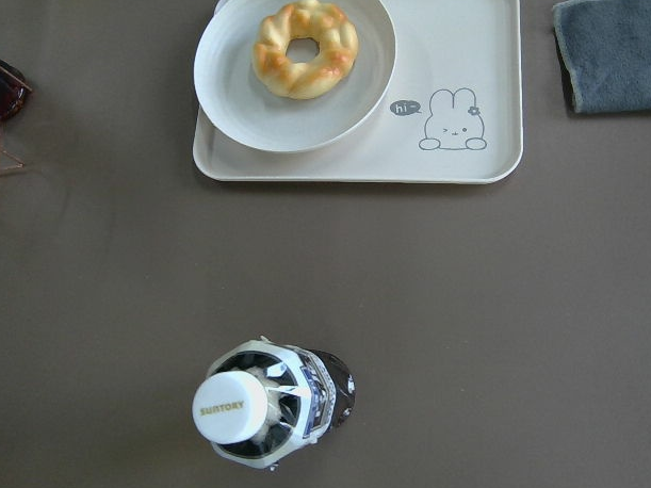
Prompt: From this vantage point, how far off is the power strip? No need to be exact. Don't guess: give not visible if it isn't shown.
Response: not visible

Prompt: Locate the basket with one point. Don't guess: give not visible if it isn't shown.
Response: not visible

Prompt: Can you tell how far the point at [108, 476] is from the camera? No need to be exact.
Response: 426 mm

